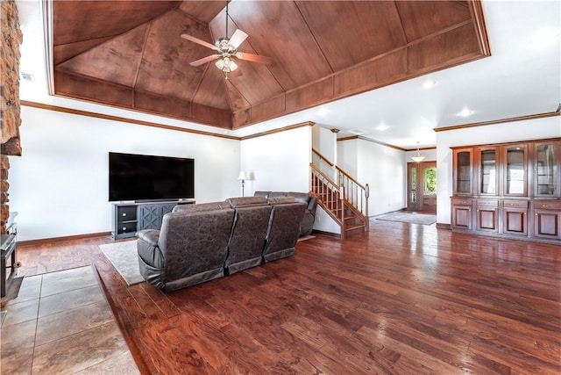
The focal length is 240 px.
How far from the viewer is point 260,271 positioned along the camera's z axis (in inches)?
130

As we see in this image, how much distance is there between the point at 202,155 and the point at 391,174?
714 cm

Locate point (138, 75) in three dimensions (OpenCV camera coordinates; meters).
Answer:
(-2.87, -2.26, 4.91)

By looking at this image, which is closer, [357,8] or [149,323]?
[149,323]

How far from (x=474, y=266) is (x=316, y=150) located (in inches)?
173

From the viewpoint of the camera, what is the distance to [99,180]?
5.36 m

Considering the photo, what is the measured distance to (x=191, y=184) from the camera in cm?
654

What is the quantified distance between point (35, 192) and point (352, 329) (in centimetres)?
599

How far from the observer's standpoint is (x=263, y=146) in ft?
24.1

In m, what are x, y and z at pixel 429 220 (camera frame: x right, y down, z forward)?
(4.71, 1.05, 7.68)

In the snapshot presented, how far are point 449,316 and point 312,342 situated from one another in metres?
1.33

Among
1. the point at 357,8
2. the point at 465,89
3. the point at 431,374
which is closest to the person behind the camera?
the point at 431,374

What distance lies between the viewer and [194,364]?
5.34ft

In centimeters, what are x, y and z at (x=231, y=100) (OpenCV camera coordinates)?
(-128, -229, 642)

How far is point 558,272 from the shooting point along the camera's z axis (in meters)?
3.29

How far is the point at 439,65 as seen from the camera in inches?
126

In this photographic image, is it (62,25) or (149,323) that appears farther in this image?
(62,25)

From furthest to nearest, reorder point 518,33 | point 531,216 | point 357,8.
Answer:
point 531,216, point 357,8, point 518,33

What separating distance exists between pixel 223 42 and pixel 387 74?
7.94 feet

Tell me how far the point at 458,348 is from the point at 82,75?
21.7 ft

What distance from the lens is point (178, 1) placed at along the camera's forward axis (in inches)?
155

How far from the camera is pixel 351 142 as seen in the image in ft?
26.5
